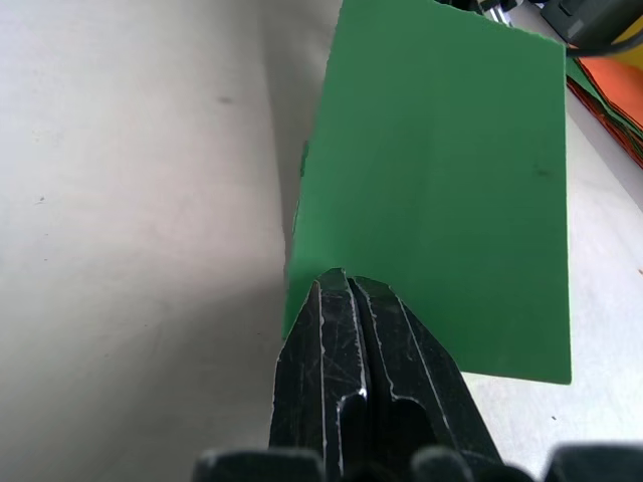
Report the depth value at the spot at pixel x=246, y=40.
Approximately 14.3 centimeters.

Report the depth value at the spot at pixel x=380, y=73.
Approximately 11.9 centimeters.

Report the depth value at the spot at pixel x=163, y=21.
Approximately 12.9 centimeters.

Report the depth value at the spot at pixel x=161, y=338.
Approximately 8.1 centimeters.

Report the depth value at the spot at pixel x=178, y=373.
Approximately 7.9 centimeters.

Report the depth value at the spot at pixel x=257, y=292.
Approximately 9.5 centimeters.

